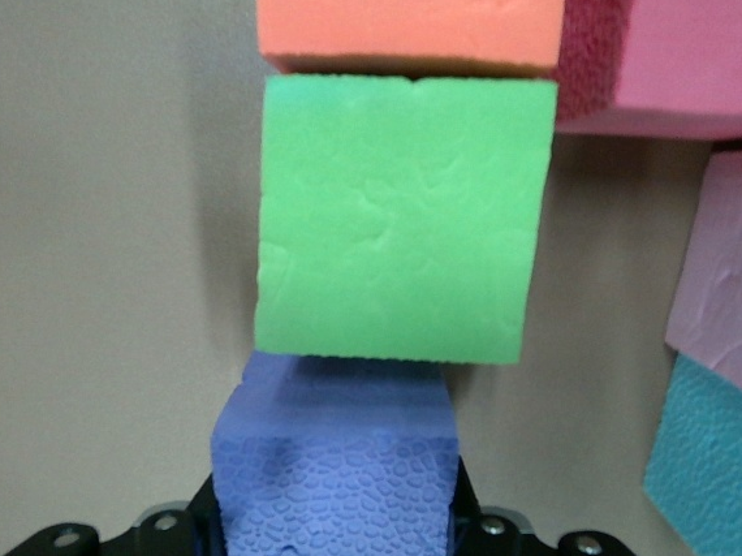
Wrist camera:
What's the green block located at (401, 185)'s width in inches? No need to be exact. Number only.
2
Let me know the depth of the pink block located at (728, 322). Give it in inches. No need to be exact. Number only.
6
What's the range from the camera to the purple block located at (335, 452) in inches? No need to be exact. Number only.
5
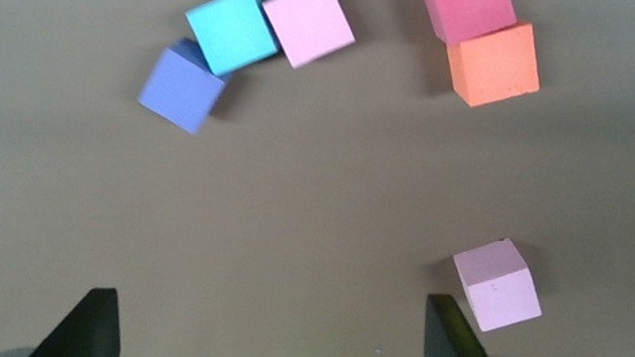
Let me know the depth of the pink block located at (494, 271). Give it in inches. No need to be exact. Number only.
21
What's the range from the camera to the pink cube located at (311, 28) in inches? No need to be exact. Number only.
18
